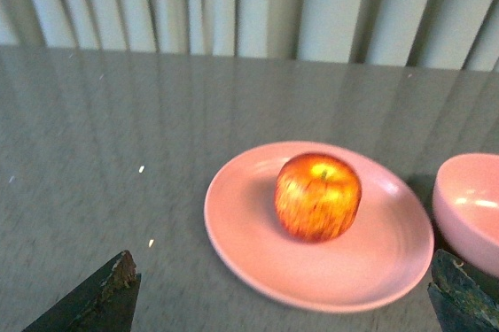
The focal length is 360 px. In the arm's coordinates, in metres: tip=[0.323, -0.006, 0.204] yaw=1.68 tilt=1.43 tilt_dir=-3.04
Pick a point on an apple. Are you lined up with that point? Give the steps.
Apple: at (317, 196)
Going straight down, the gripper lands: below the picture
Error right in the picture ~ 0.052 m
Error up in the picture ~ 0.133 m
Picture right, in the arm's axes = (cos(yaw), sin(yaw)) = (cos(1.68), sin(1.68)) = (-0.109, 0.994)
Picture up, in the arm's axes = (-sin(yaw), cos(yaw)) = (-0.994, -0.109)
Move = error right * picture right + error up * picture up = 0.052 * (-0.109, 0.994) + 0.133 * (-0.994, -0.109) = (-0.138, 0.037) m
Goal = tip + move = (0.323, -0.006) + (-0.138, 0.037) = (0.185, 0.031) m
Length of the move = sqrt((-0.138)**2 + 0.037**2) = 0.143 m
Lined up (within 0.02 m)? 0.143 >= 0.02, so no
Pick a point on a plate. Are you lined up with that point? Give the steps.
Plate: at (245, 229)
Going straight down, the gripper lands: below the picture
Error right in the picture ~ 0.004 m
Error up in the picture ~ 0.154 m
Picture right, in the arm's axes = (cos(yaw), sin(yaw)) = (cos(1.68), sin(1.68)) = (-0.109, 0.994)
Picture up, in the arm's axes = (-sin(yaw), cos(yaw)) = (-0.994, -0.109)
Move = error right * picture right + error up * picture up = 0.004 * (-0.109, 0.994) + 0.154 * (-0.994, -0.109) = (-0.154, -0.013) m
Goal = tip + move = (0.323, -0.006) + (-0.154, -0.013) = (0.169, -0.019) m
Length of the move = sqrt((-0.154)**2 + (-0.013)**2) = 0.155 m
Lined up (within 0.02 m)? 0.155 >= 0.02, so no
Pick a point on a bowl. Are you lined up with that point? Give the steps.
Bowl: at (485, 211)
Going straight down, the gripper lands: below the picture
Error right in the picture ~ 0.238 m
Error up in the picture ~ 0.186 m
Picture right, in the arm's axes = (cos(yaw), sin(yaw)) = (cos(1.68), sin(1.68)) = (-0.109, 0.994)
Picture up, in the arm's axes = (-sin(yaw), cos(yaw)) = (-0.994, -0.109)
Move = error right * picture right + error up * picture up = 0.238 * (-0.109, 0.994) + 0.186 * (-0.994, -0.109) = (-0.211, 0.216) m
Goal = tip + move = (0.323, -0.006) + (-0.211, 0.216) = (0.112, 0.210) m
Length of the move = sqrt((-0.211)**2 + 0.216**2) = 0.302 m
Lined up (within 0.02 m)? 0.302 >= 0.02, so no
